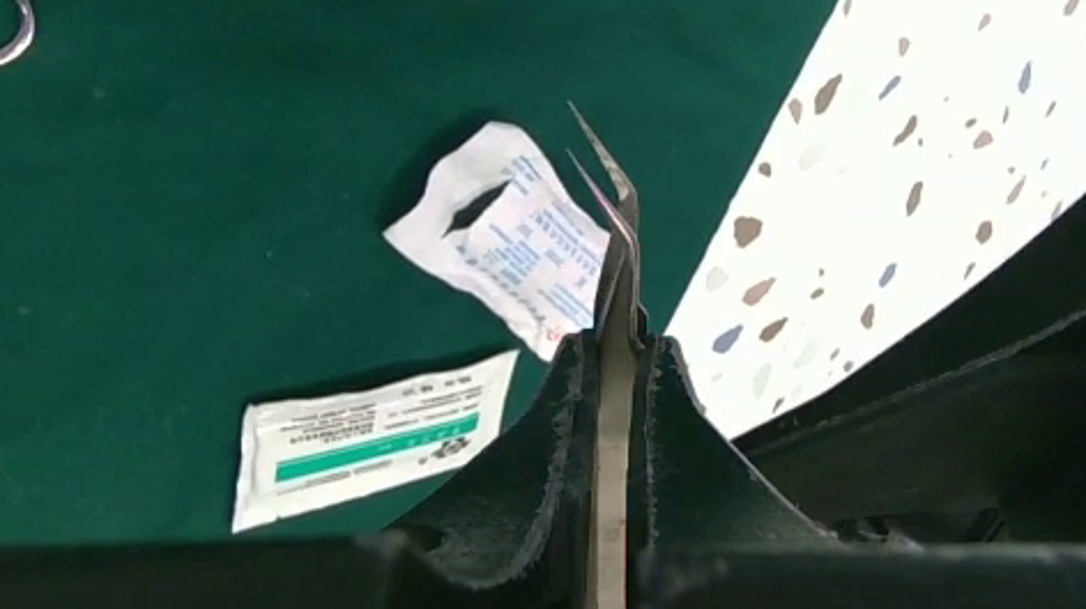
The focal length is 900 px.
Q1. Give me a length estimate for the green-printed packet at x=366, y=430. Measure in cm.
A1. 9.1 centimeters

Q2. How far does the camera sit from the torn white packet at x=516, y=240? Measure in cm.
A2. 28.8 centimeters

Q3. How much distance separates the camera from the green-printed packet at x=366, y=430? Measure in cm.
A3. 28.9 centimeters

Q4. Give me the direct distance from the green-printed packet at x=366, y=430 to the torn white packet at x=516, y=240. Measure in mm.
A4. 79 millimeters

